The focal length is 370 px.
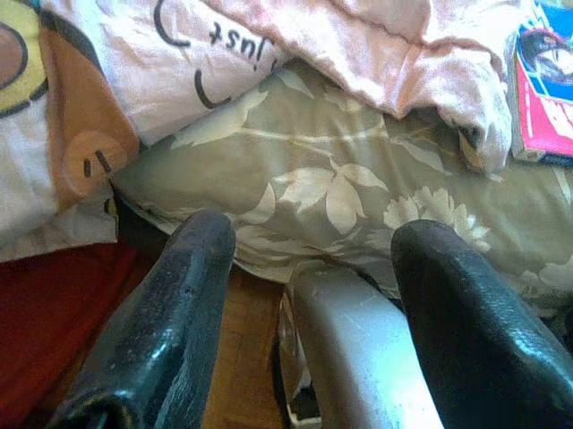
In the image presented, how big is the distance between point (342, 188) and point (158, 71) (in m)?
0.150

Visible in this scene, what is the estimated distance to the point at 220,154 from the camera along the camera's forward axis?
0.884ft

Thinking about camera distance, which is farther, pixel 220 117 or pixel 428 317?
pixel 220 117

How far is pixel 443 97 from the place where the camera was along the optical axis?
230 mm

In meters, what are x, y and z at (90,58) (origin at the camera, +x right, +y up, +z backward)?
(-0.114, 0.094, -0.209)

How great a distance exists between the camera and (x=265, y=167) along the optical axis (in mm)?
274

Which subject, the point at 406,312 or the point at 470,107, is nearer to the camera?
the point at 406,312

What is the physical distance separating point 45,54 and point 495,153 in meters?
0.291

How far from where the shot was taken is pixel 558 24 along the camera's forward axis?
306 millimetres

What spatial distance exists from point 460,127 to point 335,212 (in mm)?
106

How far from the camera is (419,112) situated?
263 millimetres

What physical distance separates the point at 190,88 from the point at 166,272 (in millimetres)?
197

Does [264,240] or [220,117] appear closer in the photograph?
[220,117]

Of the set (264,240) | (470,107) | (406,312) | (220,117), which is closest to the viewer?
(406,312)

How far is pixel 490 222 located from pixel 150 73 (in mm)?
270

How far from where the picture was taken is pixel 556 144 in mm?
270

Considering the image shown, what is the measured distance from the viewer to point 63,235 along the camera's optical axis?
30.7 cm

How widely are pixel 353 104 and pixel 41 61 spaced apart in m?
0.197

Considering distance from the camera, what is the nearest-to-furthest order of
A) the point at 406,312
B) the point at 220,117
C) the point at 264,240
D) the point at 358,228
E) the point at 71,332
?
the point at 406,312, the point at 220,117, the point at 358,228, the point at 264,240, the point at 71,332

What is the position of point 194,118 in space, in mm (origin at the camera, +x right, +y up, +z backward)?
(-63, 69, -249)

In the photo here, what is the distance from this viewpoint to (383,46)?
25.8cm

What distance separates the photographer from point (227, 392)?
0.611m

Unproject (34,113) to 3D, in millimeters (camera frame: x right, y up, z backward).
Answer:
(-147, 62, -210)
